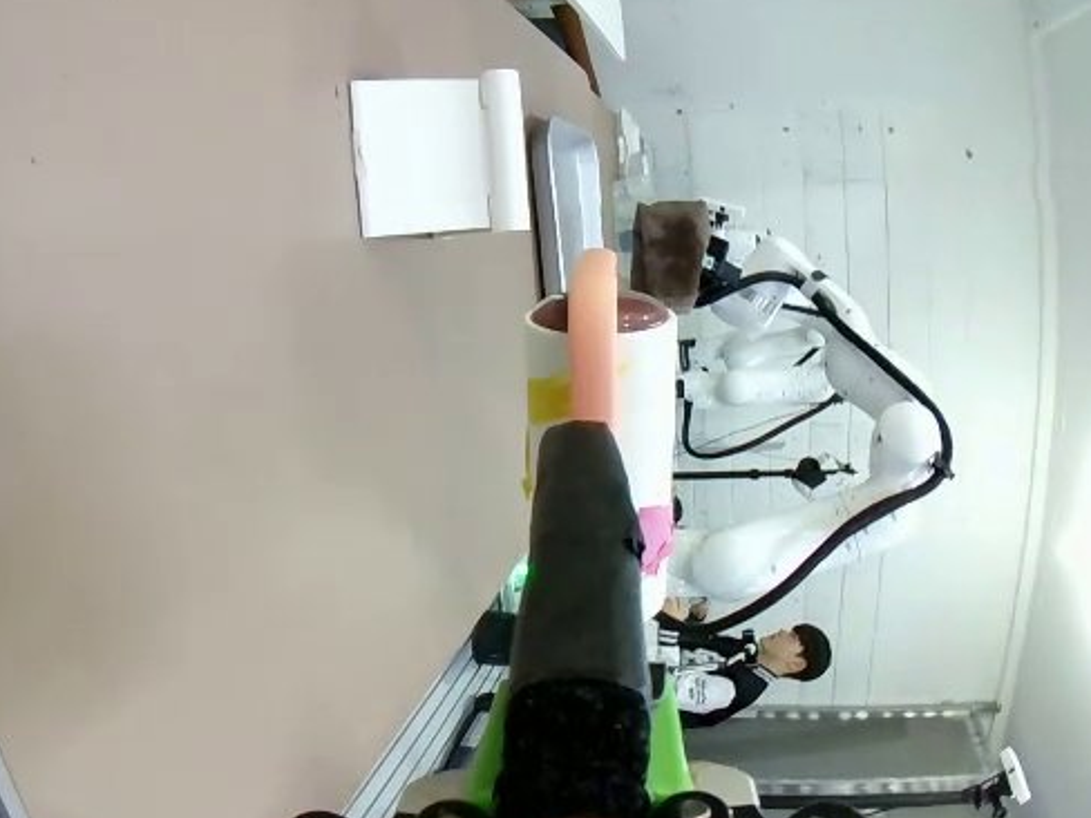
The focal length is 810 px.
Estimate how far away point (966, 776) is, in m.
3.684
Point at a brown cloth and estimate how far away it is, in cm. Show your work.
Position in the image: (671, 226)
Endpoints: (634, 254), (703, 257)
Size in pixels = sqrt((703 - 634)^2 + (257 - 254)^2) = 69 px
Real size: about 10.0 cm
Depth = focal length * real size / size in pixels = 810 * 10.0 / 69 = 117.4 cm
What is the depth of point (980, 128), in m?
3.168
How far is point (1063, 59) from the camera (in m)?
2.632
